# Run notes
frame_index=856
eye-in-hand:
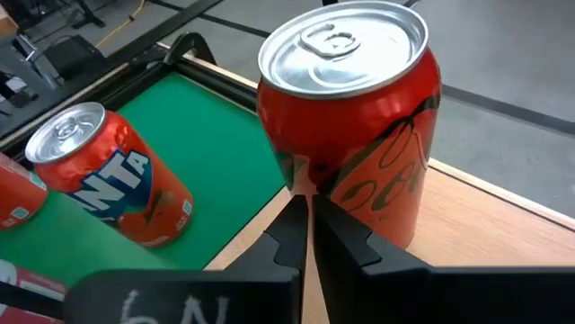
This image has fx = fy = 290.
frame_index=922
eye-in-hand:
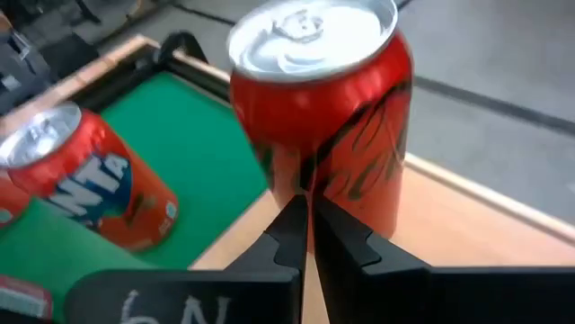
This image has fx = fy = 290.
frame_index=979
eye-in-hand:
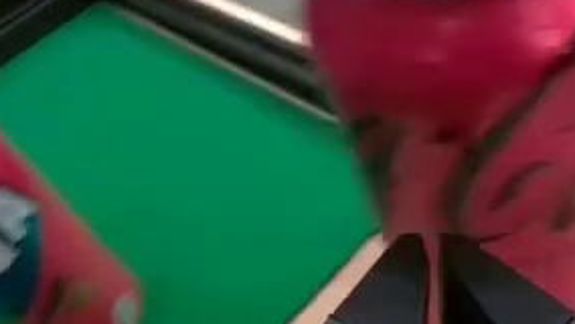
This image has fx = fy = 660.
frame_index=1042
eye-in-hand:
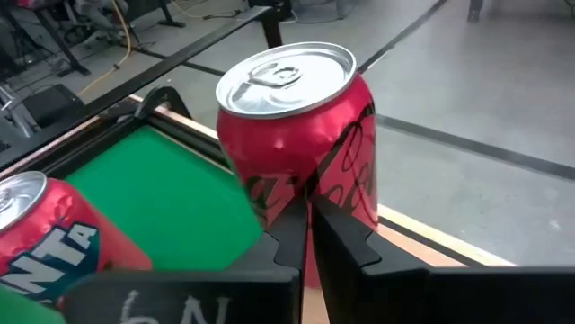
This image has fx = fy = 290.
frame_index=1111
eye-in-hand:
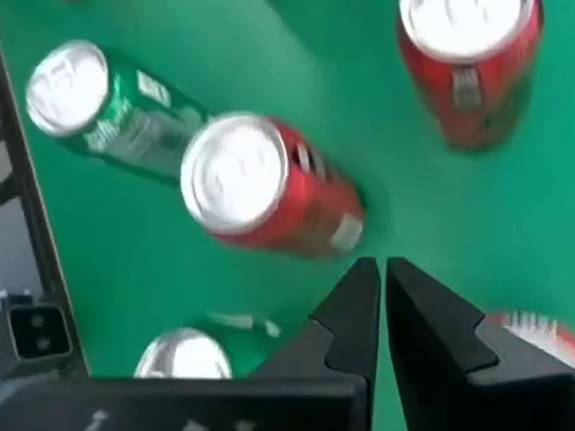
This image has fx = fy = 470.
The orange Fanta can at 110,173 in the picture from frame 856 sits 19.1 centimeters from the camera.
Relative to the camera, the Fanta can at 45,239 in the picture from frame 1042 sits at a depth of 16.8 centimeters.
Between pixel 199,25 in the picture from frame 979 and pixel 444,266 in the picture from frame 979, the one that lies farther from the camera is pixel 199,25 in the picture from frame 979.
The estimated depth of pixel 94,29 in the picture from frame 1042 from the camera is 384.6 centimeters.
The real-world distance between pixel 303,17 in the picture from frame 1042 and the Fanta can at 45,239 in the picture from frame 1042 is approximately 321.7 centimeters.
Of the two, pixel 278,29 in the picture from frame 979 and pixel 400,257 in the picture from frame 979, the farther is pixel 278,29 in the picture from frame 979.
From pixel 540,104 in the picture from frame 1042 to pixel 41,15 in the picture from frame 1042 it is 467.7 centimeters.
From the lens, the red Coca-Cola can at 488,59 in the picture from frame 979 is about 10.1 centimeters away.
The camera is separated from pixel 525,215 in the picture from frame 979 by 12.2 centimeters.
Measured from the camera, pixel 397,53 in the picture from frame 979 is 10.5 centimeters away.
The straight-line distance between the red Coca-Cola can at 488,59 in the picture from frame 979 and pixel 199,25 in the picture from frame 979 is 32.2 centimeters.
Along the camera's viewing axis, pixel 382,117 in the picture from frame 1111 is 32.0 centimeters out.
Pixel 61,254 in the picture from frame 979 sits 23.6 centimeters from the camera.
